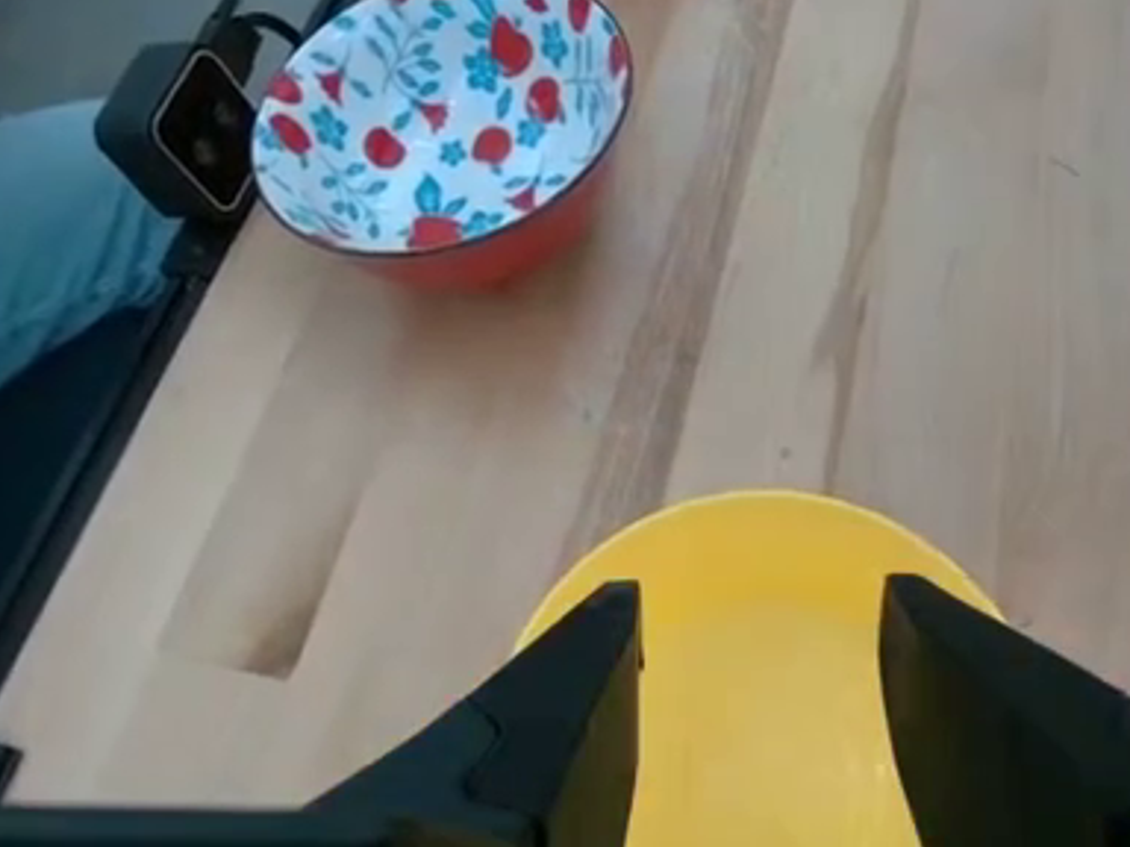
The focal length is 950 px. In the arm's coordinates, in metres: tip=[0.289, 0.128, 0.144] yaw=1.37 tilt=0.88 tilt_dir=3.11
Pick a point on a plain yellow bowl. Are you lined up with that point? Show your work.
Plain yellow bowl: pixel (745, 713)
Going straight down, the gripper lands at: (813, 807)
Error right in the picture ~ -0.015 m
Error up in the picture ~ 0.023 m
Picture right, in the arm's axes = (cos(yaw), sin(yaw)) = (cos(1.37), sin(1.37)) = (0.199, 0.980)
Picture up, in the arm's axes = (-sin(yaw), cos(yaw)) = (-0.980, 0.199)
Move = error right * picture right + error up * picture up = -0.015 * (0.199, 0.980) + 0.023 * (-0.980, 0.199) = (-0.026, -0.010) m
Target = tip + move = (0.289, 0.128) + (-0.026, -0.010) = (0.263, 0.118) m
Length of the move = sqrt((-0.026)**2 + (-0.010)**2) = 0.028 m
Lined up (within 0.02 m)? 0.028 >= 0.02, so no
